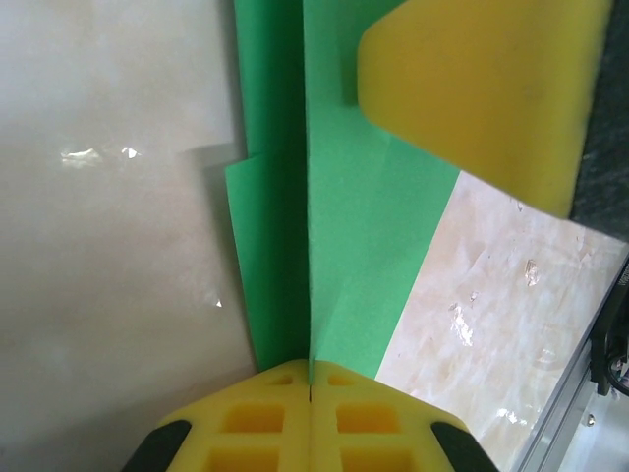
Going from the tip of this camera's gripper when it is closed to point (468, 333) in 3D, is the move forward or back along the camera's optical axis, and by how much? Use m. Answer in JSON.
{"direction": "forward", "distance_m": 0.063}

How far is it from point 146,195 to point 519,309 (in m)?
0.189

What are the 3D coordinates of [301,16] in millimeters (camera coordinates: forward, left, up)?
(78, 1, 45)

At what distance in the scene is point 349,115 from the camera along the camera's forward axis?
8.8 centimetres

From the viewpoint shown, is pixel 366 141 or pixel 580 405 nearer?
pixel 366 141

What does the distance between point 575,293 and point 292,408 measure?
27.0 centimetres

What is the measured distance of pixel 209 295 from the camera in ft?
0.254

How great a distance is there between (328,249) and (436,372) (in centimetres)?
8.1

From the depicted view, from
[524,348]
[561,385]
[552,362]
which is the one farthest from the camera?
[561,385]

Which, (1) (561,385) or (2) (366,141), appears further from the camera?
(1) (561,385)

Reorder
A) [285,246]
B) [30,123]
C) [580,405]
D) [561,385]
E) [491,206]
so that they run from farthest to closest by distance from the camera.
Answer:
[580,405] > [561,385] > [491,206] > [285,246] > [30,123]

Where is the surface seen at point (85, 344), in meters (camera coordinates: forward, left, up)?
(0.063, 0.037, -0.017)

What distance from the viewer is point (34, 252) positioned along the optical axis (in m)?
0.057

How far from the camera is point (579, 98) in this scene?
0.126 ft

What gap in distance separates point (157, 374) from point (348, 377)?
38 mm

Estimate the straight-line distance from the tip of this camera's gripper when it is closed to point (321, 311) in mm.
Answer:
17

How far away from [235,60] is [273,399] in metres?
0.065

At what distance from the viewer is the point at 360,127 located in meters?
0.091

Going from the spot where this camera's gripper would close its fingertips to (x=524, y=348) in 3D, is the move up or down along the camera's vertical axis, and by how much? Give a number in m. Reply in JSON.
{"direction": "down", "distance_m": 0.024}

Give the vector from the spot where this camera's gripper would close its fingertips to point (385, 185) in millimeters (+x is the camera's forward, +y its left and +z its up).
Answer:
(10, -20, 49)

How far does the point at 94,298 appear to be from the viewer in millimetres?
63

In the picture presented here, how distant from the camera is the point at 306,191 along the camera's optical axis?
0.087 metres

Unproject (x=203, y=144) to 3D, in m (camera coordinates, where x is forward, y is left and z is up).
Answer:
(0.073, 0.020, 0.018)

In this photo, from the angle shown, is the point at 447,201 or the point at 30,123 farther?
the point at 447,201

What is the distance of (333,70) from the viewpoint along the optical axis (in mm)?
82

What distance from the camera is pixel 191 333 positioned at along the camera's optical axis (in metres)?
0.075
